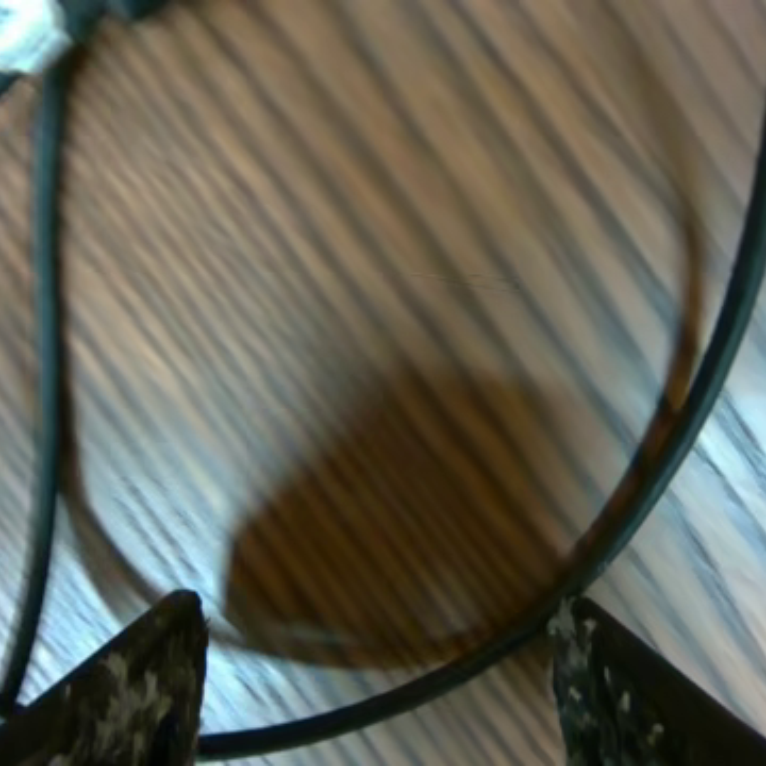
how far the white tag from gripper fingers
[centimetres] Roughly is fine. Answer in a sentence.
It measures 9 centimetres.
